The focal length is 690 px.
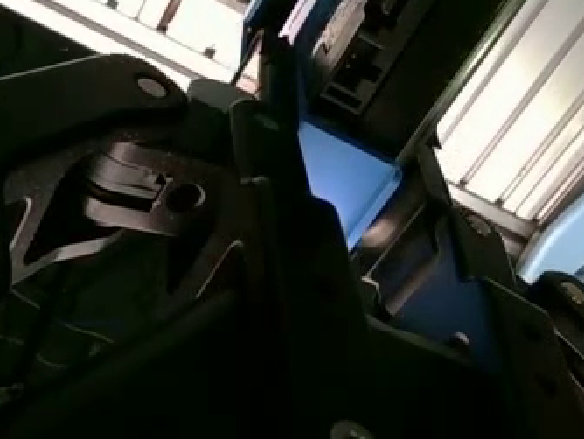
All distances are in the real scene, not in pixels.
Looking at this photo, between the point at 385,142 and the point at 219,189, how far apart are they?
4.3 centimetres

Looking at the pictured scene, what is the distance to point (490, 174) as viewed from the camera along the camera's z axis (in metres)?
0.584

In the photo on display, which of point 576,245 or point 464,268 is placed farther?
point 576,245

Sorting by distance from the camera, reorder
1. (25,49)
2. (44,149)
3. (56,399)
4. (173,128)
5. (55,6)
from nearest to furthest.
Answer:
(56,399) → (44,149) → (173,128) → (55,6) → (25,49)

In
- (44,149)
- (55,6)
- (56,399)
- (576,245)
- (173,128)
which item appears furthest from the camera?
(576,245)

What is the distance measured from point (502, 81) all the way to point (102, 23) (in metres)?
0.311

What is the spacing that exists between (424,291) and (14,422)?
0.074 m

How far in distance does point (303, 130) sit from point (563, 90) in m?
0.473

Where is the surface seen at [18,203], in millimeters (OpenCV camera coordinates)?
(-35, -2, 88)

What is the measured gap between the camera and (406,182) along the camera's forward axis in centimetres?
13.8

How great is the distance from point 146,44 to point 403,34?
41.7cm

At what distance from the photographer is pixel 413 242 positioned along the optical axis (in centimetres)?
13.0

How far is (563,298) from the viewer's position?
0.121 metres

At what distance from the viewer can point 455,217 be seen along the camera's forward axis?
125 mm

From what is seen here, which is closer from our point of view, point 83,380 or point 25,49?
point 83,380

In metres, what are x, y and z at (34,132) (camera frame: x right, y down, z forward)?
(-0.033, -0.011, 0.087)

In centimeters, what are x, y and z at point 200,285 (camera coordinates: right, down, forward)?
(-1.3, 0.9, 9.7)

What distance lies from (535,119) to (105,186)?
51.3 cm

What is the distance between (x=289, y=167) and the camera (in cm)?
10.5

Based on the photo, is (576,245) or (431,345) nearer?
(431,345)

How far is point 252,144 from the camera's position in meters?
0.106

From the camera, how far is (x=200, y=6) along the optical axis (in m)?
0.498

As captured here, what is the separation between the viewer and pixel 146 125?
0.102m
